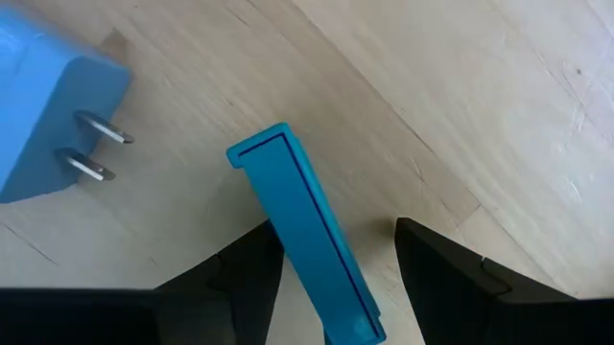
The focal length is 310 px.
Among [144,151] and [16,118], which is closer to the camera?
[16,118]

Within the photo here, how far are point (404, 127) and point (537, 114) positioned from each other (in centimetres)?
4.3

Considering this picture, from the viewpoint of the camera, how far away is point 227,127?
0.089 metres

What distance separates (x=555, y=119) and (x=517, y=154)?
0.052 feet

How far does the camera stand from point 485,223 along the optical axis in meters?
0.100

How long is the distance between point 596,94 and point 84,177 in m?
0.158

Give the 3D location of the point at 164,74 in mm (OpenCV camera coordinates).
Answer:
(-40, -28, 85)

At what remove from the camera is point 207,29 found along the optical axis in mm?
84

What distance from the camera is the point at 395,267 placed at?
0.102 metres

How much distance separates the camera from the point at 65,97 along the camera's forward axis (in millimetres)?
71

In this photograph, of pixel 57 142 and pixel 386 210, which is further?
pixel 386 210

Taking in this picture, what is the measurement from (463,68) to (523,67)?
1.9 centimetres

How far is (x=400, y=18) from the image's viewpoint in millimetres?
88

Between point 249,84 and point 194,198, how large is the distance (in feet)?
0.122

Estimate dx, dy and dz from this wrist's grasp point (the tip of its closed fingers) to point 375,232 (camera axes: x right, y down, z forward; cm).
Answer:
(1.1, -0.1, -1.1)

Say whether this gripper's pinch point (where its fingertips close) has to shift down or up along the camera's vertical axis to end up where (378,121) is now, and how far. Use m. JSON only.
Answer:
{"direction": "up", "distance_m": 0.035}

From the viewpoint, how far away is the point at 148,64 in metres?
0.085

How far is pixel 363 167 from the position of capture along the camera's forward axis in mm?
94

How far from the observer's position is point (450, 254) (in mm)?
76

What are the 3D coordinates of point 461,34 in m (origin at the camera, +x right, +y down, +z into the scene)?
(0.044, -0.041, 0.090)

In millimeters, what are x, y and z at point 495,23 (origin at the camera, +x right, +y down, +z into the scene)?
(54, -45, 90)

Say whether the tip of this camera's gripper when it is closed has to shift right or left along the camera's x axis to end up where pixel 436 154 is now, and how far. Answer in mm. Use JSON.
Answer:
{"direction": "right", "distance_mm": 29}

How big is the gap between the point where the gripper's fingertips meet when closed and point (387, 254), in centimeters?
1.9

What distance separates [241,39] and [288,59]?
14 mm

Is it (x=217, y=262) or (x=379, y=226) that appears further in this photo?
(x=379, y=226)
